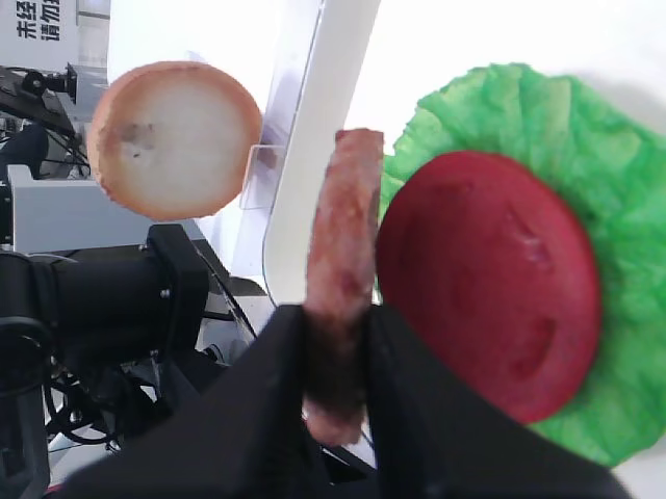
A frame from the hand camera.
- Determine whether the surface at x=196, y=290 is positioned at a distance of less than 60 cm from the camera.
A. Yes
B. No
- A. Yes
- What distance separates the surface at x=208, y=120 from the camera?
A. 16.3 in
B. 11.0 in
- B. 11.0 in
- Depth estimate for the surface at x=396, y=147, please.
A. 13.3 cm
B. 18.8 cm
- B. 18.8 cm
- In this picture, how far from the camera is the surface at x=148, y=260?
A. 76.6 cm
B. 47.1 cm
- B. 47.1 cm
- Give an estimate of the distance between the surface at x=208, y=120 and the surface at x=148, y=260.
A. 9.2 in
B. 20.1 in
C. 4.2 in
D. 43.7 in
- A. 9.2 in
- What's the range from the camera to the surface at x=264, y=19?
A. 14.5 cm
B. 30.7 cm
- B. 30.7 cm
